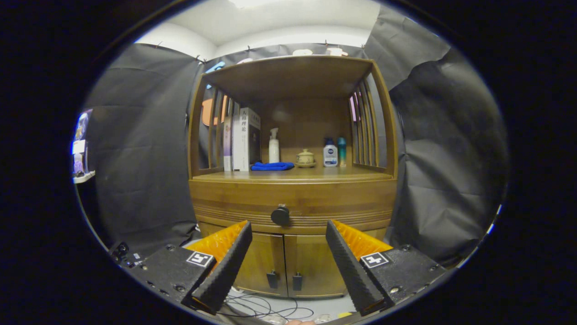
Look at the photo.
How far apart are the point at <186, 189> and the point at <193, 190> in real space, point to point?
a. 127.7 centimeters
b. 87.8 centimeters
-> b.
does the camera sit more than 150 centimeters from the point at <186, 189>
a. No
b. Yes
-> a.
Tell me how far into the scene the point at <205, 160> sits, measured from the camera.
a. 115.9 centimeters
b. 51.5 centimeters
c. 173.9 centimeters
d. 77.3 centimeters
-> a.
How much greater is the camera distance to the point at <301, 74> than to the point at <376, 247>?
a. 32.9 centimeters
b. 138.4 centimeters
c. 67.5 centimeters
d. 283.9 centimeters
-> a.
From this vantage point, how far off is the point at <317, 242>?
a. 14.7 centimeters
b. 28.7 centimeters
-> b.
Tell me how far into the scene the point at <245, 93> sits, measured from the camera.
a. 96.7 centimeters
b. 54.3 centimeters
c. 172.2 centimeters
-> b.
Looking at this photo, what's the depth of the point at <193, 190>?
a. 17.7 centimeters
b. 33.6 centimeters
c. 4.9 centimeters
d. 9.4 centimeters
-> b.
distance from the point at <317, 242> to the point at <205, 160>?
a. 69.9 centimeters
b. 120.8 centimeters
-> b.
